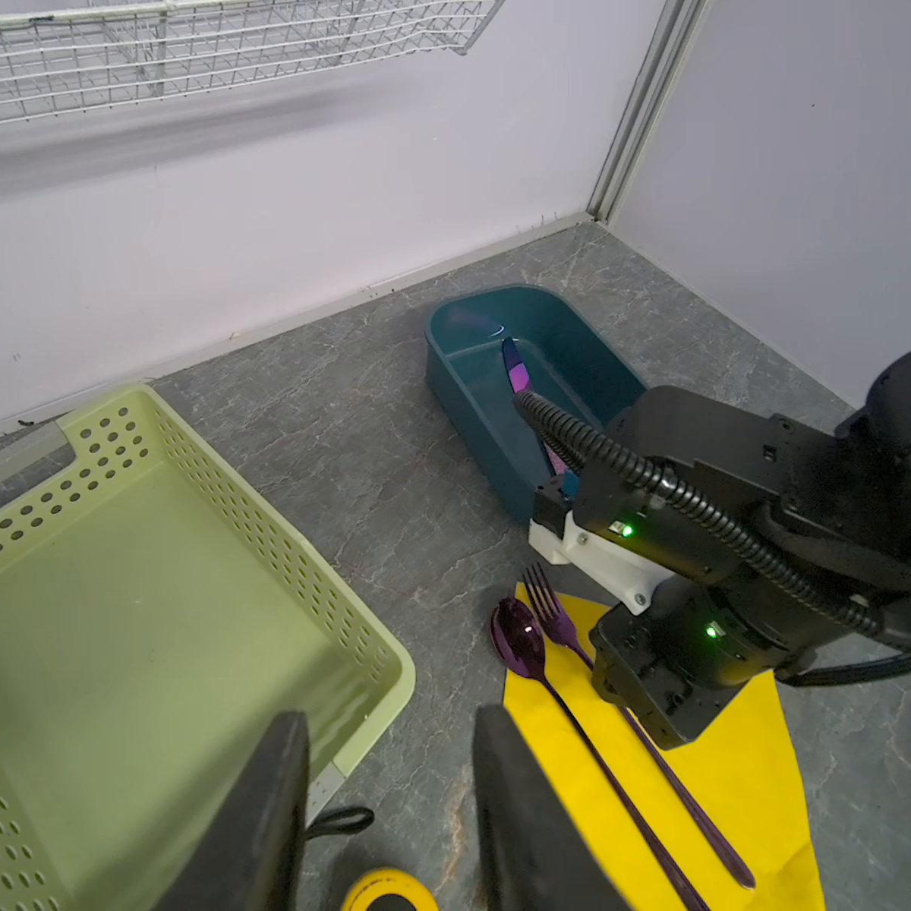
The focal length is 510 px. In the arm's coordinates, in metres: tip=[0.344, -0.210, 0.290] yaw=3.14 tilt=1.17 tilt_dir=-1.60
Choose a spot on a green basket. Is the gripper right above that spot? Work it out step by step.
Green basket: at (81, 643)
Spot straight below the gripper: (346, 861)
Gap right in the image: about -0.189 m
Gap up in the image: about 0.115 m
Image right, in the arm's axes = (cos(yaw), sin(yaw)) = (cos(3.14), sin(3.14)) = (-1.000, 0.002)
Image up, in the arm's axes = (-sin(yaw), cos(yaw)) = (-0.002, -1.000)
Move = gap right * image right + gap up * image up = -0.189 * (-1.000, 0.002) + 0.115 * (-0.002, -1.000) = (0.189, -0.115) m
Target = tip + move = (0.344, -0.210) + (0.189, -0.115) = (0.533, -0.325) m
Distance to move = sqrt(0.189^2 + (-0.115)^2) = 0.221 m
Lined up (within 0.02 m)? 0.221 >= 0.02, so no
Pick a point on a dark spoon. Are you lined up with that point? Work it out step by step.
Dark spoon: at (512, 624)
Spot straight below the gripper: (346, 861)
Gap right in the image: about 0.116 m
Gap up in the image: about 0.126 m
Image right, in the arm's axes = (cos(yaw), sin(yaw)) = (cos(3.14), sin(3.14)) = (-1.000, 0.002)
Image up, in the arm's axes = (-sin(yaw), cos(yaw)) = (-0.002, -1.000)
Move = gap right * image right + gap up * image up = 0.116 * (-1.000, 0.002) + 0.126 * (-0.002, -1.000) = (-0.116, -0.126) m
Target = tip + move = (0.344, -0.210) + (-0.116, -0.126) = (0.228, -0.336) m
Distance to move = sqrt((-0.116)^2 + (-0.126)^2) = 0.171 m
Lined up (within 0.02 m)? 0.171 >= 0.02, so no
